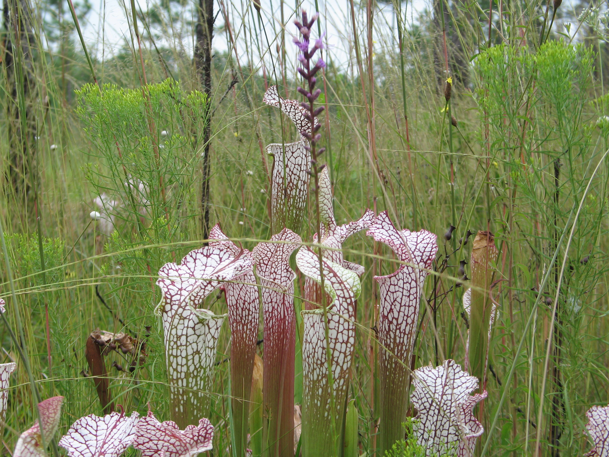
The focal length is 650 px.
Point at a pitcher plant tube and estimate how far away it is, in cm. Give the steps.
Position in the image: (192, 326)
Endpoints: (183, 428), (201, 248)
Size in the image = sqrt((201 - 183)**2 + (428 - 248)**2) = 181 px
Physical size ~ 20.0 cm
Distance from the camera = focal length * physical size / size in the image = 650 * 20.0 / 181 = 71.8 cm
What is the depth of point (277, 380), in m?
0.776
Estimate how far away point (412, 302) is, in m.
0.763
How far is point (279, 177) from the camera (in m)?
0.861
